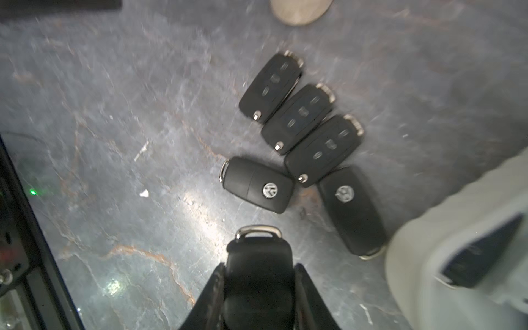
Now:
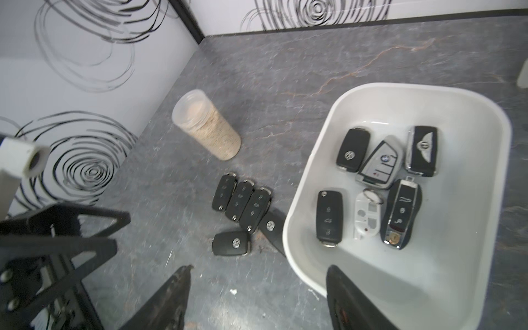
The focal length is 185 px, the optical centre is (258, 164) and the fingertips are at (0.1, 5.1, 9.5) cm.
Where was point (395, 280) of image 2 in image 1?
out of view
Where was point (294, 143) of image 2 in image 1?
[448, 54]
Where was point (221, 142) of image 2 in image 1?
out of view
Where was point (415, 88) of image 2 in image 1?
out of view
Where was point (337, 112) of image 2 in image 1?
out of view
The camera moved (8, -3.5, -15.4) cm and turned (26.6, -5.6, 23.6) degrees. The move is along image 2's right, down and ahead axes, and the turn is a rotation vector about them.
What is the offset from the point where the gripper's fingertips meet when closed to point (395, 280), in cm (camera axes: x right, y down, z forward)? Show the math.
Same point in image 1: out of view, so can't triangulate
Depth ≈ 20.7 cm
Right of the camera ≈ 15.4 cm
Down from the camera ≈ 12.2 cm
Offset = (right, down, depth) − fingertips = (15.4, 12.2, 20.7) − (0.1, 5.1, 9.5) = (15.3, 7.1, 11.2) cm
Between the fingers? no
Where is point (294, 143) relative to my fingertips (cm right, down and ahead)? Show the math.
Same point in image 1: (448, 54)
Lens distortion: small
Without the rotation = (448, 54) rotated by (-26.6, 5.6, -23.6) degrees = (402, 86)
Shift in x = 402 − 294 = 108 px
Pixels from centre = 402 − 258 = 144 px
Depth = (focal length × move right − pixels from centre × move ahead) ÷ shift = (185 × 8 − 144 × (-15.4)) ÷ 108 = (1480 − (-2217.6)) ÷ 108 = 3697.6 ÷ 108 = 34.2 cm
Right of the camera ≈ 6.7 cm
Down from the camera ≈ -3.6 cm
Offset = (right, down, depth) − fingertips = (6.7, -3.6, 34.2) − (0.1, 5.1, 9.5) = (6.6, -8.7, 24.7) cm
Between the fingers? no
